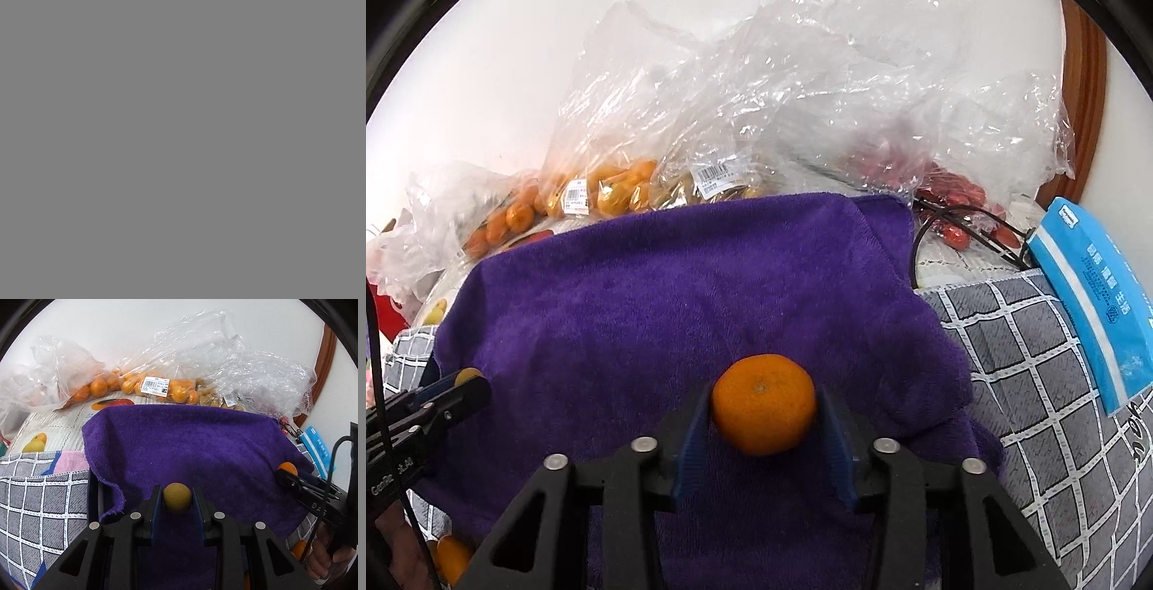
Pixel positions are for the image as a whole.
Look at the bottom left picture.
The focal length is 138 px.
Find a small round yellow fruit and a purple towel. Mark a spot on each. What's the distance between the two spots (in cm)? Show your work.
Small round yellow fruit: pixel (177, 501), depth ~ 10.6 cm
Purple towel: pixel (190, 445), depth ~ 18.7 cm
Difference in the image plane ~ 5.4 cm
Depth difference = 18.7 - 10.6 = 8.1 cm
Distance = sqrt(difference in the image plane**2 + depth difference**2) = sqrt(5.4**2 + 8.1**2) = 9.7 cm
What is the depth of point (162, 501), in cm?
11.8
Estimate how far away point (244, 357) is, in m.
0.221
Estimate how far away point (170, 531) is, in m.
0.112
